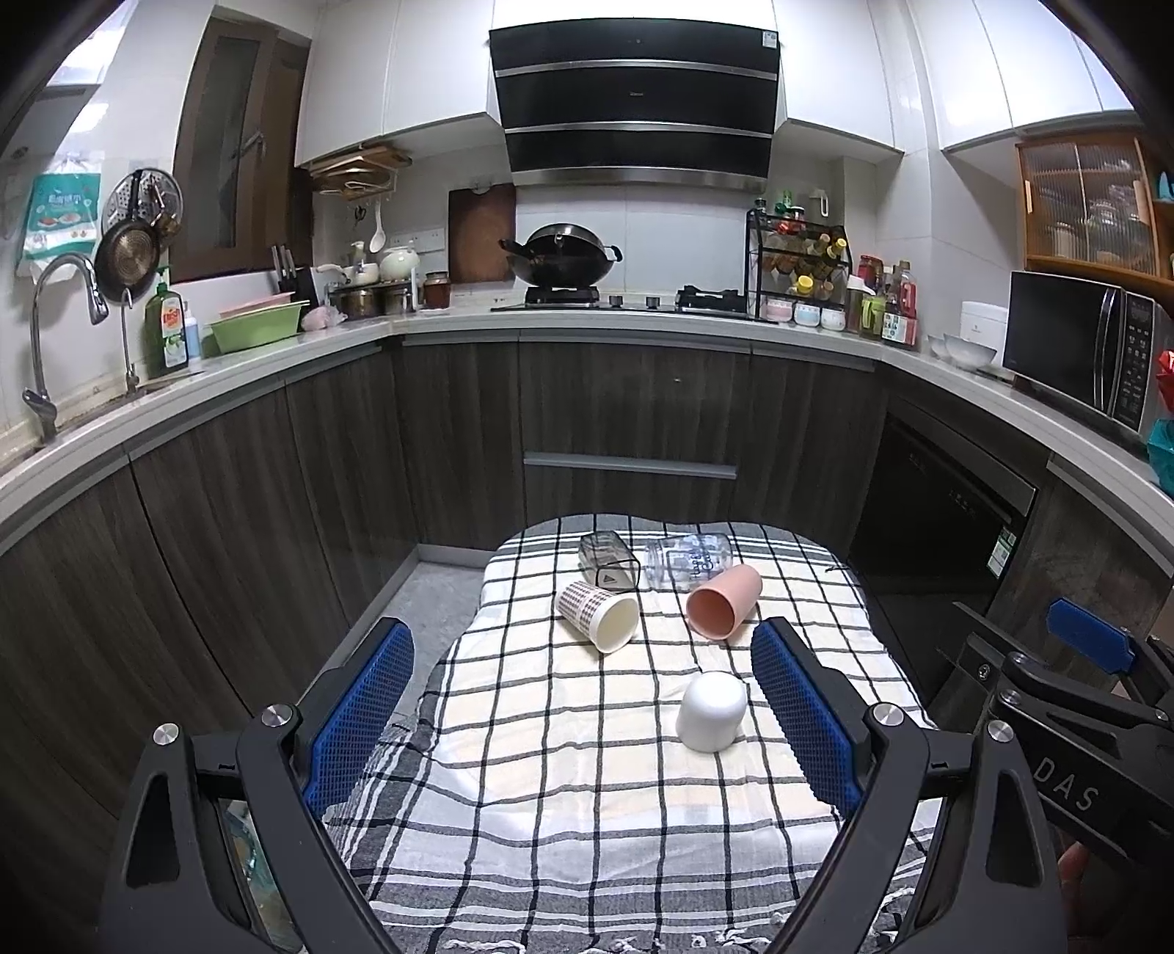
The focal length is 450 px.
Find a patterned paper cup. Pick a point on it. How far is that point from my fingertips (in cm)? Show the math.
Where the fingertips would meet: pixel (581, 615), depth ≈ 13.1 cm
Patterned paper cup: pixel (599, 615), depth ≈ 50.5 cm
Forward = object depth - fingertip depth = 50.5 - 13.1 = 37.4 cm
Right of the fingertips ≈ 1.9 cm
Down from the fingertips ≈ 9.9 cm
Distance = sqrt(forward^2 + right^2 + down^2) = sqrt(37.4^2 + 1.9^2 + 9.9^2) = 38.7 cm
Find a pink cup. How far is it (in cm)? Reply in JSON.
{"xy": [723, 602], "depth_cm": 56.5}
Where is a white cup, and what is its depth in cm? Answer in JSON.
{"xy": [712, 710], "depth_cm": 37.5}
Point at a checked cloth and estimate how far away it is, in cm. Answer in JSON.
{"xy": [558, 771], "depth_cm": 37.7}
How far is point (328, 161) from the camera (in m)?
1.05
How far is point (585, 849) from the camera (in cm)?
30.3
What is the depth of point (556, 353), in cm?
110.7
